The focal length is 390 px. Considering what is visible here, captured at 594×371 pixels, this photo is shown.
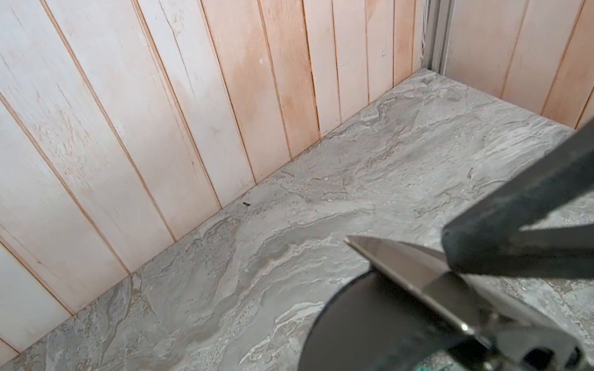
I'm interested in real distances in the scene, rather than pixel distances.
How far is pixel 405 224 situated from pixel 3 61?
44.4 centimetres

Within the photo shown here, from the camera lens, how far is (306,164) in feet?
1.92

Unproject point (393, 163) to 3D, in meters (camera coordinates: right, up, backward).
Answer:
(0.142, 0.030, -0.565)

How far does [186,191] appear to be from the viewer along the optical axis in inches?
19.80

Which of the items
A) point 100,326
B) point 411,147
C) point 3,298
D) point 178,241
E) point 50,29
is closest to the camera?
point 50,29

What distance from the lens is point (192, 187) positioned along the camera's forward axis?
0.51m

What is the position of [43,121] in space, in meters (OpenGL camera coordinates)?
(-0.238, 0.056, -0.367)

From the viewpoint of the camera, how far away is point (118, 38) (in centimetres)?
37.8

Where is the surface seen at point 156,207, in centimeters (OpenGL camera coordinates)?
(-17.6, -2.7, -48.6)

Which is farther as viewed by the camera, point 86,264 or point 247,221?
point 247,221

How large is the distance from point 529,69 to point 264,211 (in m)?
0.46

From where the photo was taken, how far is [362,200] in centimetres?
52.5

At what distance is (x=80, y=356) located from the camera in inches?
17.05

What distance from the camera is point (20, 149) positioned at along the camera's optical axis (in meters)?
0.36

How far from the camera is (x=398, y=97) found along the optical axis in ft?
2.18

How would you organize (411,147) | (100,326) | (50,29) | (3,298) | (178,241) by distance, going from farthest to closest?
(411,147) → (178,241) → (100,326) → (3,298) → (50,29)

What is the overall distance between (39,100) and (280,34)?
274 millimetres

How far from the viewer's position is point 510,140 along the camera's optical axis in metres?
0.56

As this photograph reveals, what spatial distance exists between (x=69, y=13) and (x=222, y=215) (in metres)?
0.28

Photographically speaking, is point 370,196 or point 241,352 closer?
point 241,352

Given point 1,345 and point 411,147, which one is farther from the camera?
point 411,147

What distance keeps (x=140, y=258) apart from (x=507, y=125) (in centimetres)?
55.8

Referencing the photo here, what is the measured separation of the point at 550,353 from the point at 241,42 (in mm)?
445
